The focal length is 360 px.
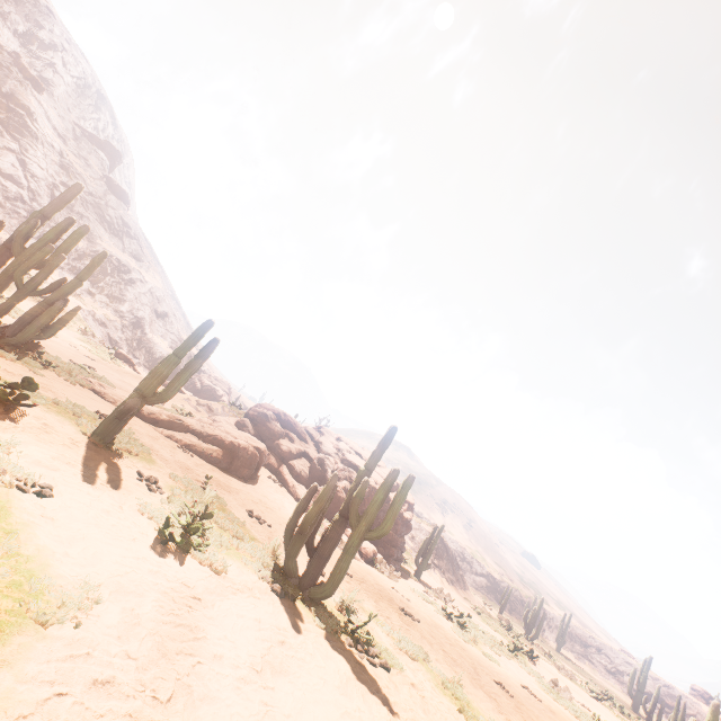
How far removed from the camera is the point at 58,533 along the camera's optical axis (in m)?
4.02

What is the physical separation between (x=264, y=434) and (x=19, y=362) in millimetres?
11875

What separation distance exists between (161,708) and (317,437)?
67.3 feet

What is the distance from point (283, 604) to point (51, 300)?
436 inches

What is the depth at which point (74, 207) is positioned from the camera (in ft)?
134

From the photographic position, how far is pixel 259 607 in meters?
5.48

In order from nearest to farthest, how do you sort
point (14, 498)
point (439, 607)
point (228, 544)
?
1. point (14, 498)
2. point (228, 544)
3. point (439, 607)

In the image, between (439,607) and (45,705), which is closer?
(45,705)

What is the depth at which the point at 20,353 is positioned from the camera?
34.1 ft

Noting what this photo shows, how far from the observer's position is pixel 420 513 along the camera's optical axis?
205 feet

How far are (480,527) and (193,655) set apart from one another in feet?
273

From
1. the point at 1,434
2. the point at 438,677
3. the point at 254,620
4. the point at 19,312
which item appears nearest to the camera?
the point at 254,620

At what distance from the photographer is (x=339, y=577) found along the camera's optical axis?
697cm

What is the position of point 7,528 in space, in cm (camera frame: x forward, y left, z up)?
(357, 350, -167)

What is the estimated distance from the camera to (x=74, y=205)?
1614 inches

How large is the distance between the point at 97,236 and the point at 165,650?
168 feet

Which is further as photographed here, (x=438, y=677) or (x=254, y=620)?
(x=438, y=677)

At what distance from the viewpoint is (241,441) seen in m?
14.9

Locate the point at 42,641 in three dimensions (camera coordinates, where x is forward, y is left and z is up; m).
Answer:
(2.70, 2.38, -2.11)

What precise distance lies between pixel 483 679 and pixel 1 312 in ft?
55.1

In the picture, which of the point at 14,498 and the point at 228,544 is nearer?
the point at 14,498

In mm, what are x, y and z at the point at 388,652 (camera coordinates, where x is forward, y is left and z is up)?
(6824, -522, -5534)

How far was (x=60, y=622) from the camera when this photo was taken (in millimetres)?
2920
